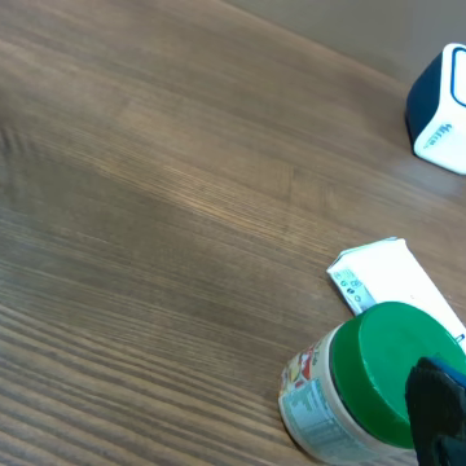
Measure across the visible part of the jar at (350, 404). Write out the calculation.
Actual size ≈ 10.0 cm
Opposite edges: (297, 442), (449, 335)
Size in the image = sqrt((449 - 297)^2 + (442 - 335)^2) = 186 px
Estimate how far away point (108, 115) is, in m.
0.358
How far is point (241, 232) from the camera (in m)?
0.328
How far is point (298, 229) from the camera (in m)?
0.350
